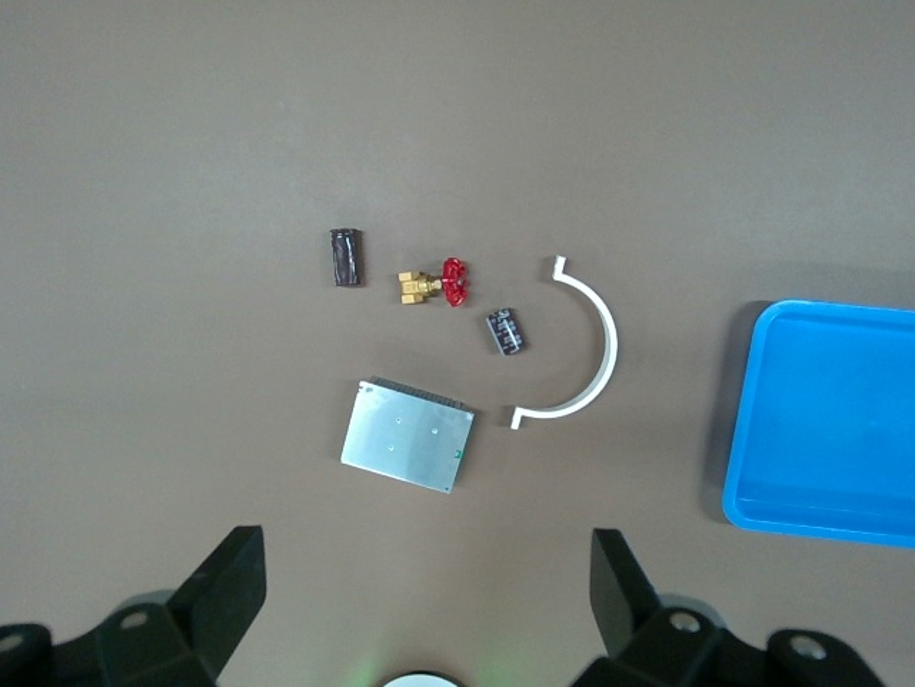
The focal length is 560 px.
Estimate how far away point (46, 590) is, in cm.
70.6
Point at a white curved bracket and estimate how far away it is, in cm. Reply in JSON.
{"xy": [611, 344], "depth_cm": 60.7}
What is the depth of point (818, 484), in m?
0.64
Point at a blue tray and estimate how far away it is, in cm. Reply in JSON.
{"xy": [821, 465], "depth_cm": 64.0}
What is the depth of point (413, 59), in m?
0.59
